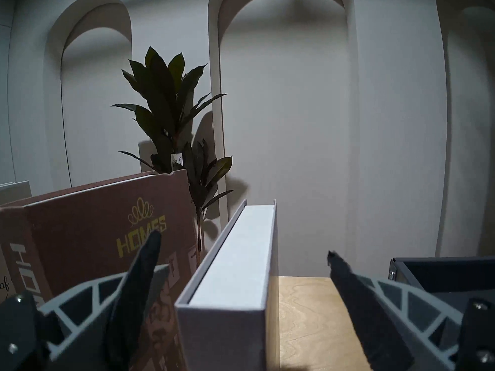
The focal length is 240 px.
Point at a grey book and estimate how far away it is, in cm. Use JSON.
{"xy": [237, 303], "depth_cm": 7.7}
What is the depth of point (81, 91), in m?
1.618
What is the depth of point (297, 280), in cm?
52.4
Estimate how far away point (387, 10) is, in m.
1.081
